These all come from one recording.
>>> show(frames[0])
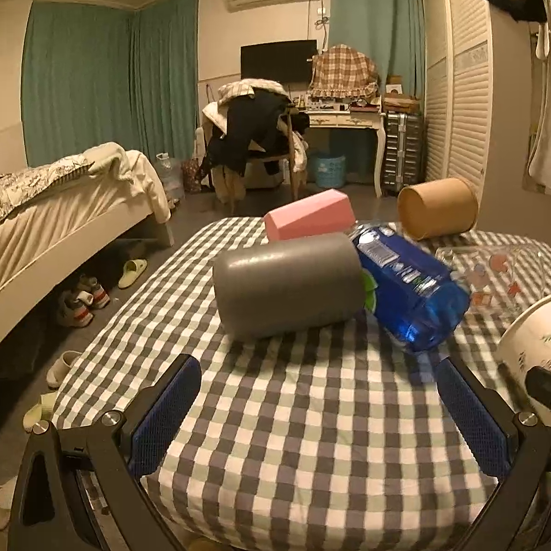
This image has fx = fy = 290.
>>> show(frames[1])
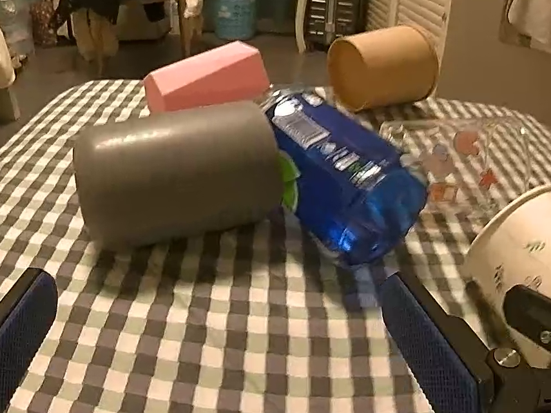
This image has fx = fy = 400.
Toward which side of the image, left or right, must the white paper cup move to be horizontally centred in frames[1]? left
